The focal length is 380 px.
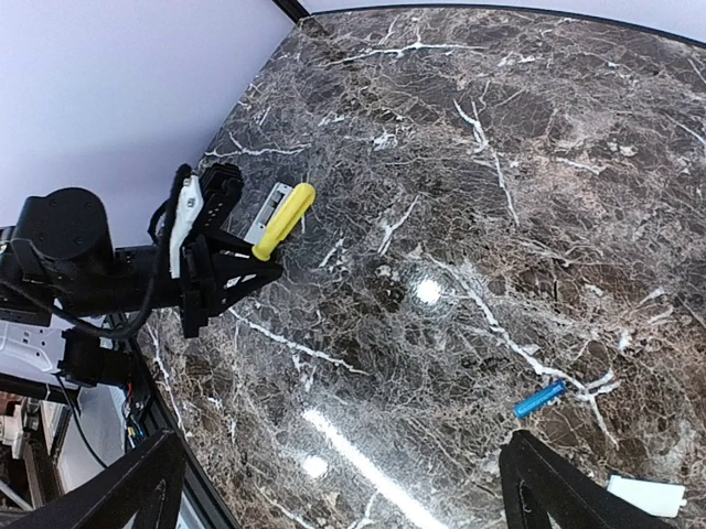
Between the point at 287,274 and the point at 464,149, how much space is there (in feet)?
0.783

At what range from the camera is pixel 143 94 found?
1.920ft

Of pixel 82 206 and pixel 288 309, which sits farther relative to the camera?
pixel 288 309

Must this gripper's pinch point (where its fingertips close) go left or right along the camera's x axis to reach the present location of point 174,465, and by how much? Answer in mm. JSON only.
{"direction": "left", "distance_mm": 47}

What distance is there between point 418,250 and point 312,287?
0.404 feet

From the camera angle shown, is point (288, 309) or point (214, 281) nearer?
point (214, 281)

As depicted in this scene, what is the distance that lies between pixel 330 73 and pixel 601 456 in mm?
577

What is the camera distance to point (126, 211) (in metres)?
0.651

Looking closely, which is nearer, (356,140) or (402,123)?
(402,123)

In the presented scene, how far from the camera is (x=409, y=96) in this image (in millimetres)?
418

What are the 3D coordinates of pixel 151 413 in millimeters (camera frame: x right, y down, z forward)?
(-296, 230, 506)

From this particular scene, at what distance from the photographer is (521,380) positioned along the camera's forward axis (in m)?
0.257

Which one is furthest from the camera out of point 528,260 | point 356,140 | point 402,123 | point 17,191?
point 17,191

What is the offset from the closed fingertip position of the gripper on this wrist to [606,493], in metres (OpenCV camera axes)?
(0.055, -0.004, -0.038)

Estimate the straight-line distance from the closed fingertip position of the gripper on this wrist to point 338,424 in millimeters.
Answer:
257

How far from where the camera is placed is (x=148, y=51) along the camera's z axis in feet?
1.819

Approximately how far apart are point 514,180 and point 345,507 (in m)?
0.335

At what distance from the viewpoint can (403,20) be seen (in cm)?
47.9

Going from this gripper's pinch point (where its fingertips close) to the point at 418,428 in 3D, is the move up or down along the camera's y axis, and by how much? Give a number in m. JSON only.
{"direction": "down", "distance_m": 0.083}

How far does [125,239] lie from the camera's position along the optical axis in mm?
671

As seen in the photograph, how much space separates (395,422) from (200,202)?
0.774ft

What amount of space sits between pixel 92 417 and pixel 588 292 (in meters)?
0.864

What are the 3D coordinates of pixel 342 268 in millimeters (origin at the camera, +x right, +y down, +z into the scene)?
(0, 3, 391)

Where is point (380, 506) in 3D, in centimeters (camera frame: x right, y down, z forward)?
(3.2, 20.8, 28.0)

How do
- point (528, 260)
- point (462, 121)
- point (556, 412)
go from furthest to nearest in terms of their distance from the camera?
point (462, 121) > point (528, 260) > point (556, 412)

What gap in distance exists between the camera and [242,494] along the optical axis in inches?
14.35

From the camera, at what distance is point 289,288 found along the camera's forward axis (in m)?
0.424
